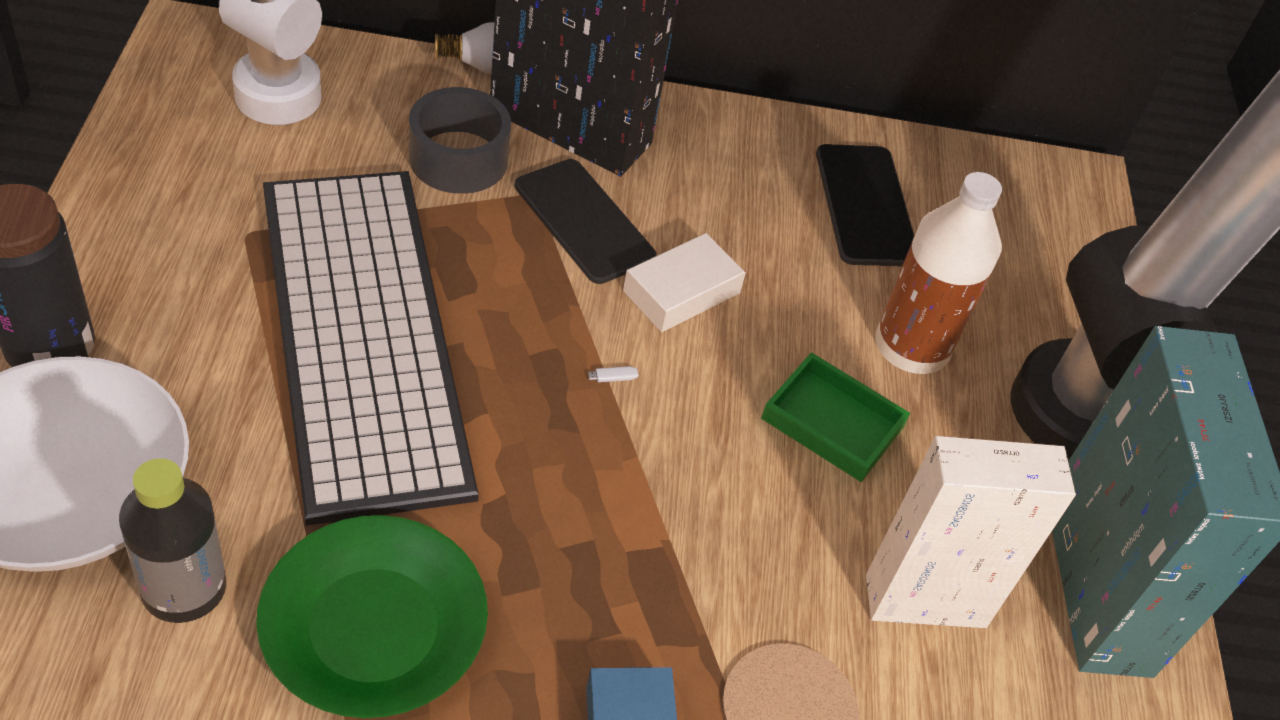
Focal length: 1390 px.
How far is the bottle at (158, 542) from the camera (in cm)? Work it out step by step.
Actual span ~ 5.8 cm
Edge pixels: (126, 549), (217, 531)
Span in pixels = sqrt((217 - 126)**2 + (549 - 531)**2) = 93 px
Distance from the camera = focal length * actual span / span in pixels = 1390 * 5.8 / 93 = 86.7 cm
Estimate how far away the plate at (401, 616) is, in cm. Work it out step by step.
Actual span ~ 15.9 cm
Edge pixels: (257, 616), (487, 616)
Span in pixels = 487 - 257 = 230 px
Distance from the camera = focal length * actual span / span in pixels = 1390 * 15.9 / 230 = 96.1 cm
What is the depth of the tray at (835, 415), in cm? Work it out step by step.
Actual span ~ 10.3 cm
Edge pixels: (784, 383), (887, 448)
Span in pixels = sqrt((887 - 784)**2 + (448 - 383)**2) = 122 px
Distance from the camera = focal length * actual span / span in pixels = 1390 * 10.3 / 122 = 117.4 cm
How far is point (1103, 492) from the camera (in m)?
1.037
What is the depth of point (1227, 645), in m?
2.027
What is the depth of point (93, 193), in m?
1.223
